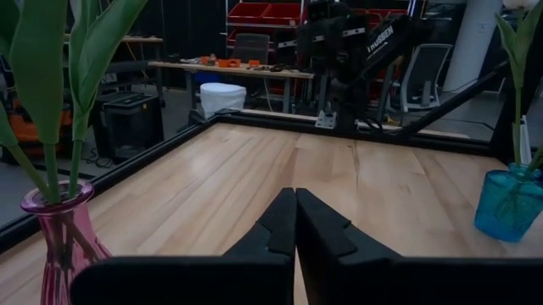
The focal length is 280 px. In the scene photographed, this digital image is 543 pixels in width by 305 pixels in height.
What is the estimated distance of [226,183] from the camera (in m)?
0.48

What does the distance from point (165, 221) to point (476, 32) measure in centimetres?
596.6

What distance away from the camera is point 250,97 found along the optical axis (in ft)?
11.83

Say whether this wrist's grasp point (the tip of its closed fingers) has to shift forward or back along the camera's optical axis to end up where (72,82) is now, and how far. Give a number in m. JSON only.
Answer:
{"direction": "forward", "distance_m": 0.049}

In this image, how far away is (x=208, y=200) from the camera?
16.93 inches

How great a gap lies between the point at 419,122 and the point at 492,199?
36.3 cm

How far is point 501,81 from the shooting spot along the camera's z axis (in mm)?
619

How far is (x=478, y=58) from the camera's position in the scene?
4.70 metres

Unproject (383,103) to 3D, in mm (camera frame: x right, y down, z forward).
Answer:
(1268, -588, 3137)

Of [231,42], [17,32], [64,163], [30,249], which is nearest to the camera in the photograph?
[17,32]

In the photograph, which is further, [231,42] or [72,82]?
[231,42]

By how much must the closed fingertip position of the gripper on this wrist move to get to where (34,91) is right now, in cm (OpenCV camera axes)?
(-12.3, -4.9, 1.9)

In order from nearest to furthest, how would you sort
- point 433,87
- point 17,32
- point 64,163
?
point 17,32, point 64,163, point 433,87

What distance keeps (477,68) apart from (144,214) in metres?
5.95

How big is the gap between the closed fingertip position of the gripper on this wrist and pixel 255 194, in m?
0.35

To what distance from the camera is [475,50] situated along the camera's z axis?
4685 millimetres

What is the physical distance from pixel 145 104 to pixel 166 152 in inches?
82.67

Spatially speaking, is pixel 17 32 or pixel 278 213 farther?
pixel 17 32

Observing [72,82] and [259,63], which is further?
[259,63]

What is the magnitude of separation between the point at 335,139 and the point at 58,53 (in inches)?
25.81

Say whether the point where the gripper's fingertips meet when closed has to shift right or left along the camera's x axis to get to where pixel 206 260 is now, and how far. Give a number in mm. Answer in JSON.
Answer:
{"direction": "left", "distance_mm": 19}

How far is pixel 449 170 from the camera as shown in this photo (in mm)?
578

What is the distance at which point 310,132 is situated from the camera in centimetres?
76.4

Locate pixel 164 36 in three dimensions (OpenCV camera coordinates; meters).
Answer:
(-1.655, -1.810, 4.143)

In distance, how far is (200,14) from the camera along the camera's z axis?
4072 mm

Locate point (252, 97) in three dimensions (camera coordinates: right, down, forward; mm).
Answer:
(-272, -760, 3601)

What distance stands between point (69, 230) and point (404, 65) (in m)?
3.25
